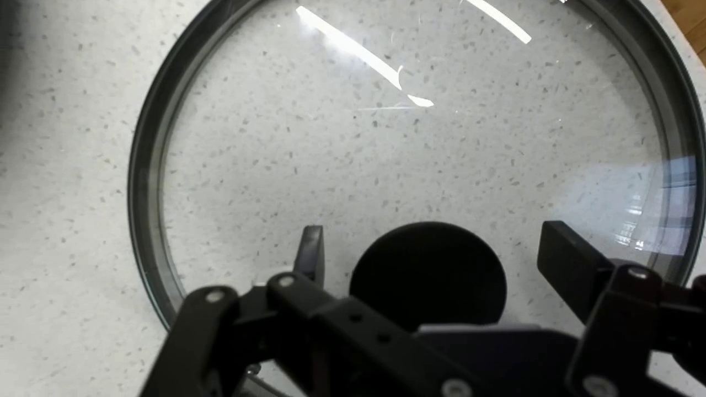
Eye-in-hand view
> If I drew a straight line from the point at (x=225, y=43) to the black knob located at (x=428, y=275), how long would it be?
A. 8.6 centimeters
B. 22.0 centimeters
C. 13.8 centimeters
C
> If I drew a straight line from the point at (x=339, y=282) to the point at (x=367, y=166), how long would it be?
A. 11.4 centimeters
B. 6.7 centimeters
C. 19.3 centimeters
B
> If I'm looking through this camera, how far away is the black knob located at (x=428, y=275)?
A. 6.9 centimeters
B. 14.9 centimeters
B
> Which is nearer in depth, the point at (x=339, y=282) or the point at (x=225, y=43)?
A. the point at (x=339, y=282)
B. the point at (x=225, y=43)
B
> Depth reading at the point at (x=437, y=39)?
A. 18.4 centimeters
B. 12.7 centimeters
A
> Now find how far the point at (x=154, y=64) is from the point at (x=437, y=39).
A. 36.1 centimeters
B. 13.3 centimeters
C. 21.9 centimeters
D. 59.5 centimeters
B
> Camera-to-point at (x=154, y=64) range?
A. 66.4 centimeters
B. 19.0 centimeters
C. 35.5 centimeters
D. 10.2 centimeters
B
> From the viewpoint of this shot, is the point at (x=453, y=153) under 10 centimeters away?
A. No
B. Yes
A
